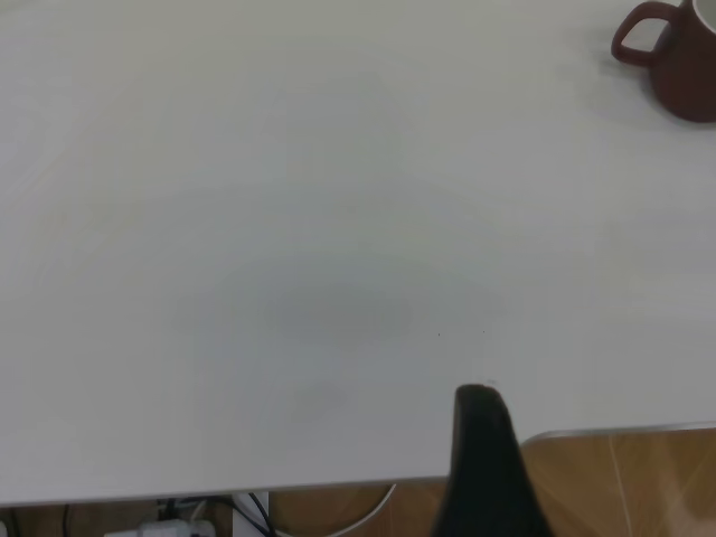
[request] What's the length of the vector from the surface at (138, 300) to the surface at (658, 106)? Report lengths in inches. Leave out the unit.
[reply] 17.0
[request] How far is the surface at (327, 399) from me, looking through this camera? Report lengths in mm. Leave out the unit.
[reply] 462
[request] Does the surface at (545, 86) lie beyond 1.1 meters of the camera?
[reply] No.
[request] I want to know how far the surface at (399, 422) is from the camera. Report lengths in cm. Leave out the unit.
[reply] 45.5
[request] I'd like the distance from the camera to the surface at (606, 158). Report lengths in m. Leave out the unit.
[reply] 0.538
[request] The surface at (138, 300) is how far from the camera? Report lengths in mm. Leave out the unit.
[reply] 492
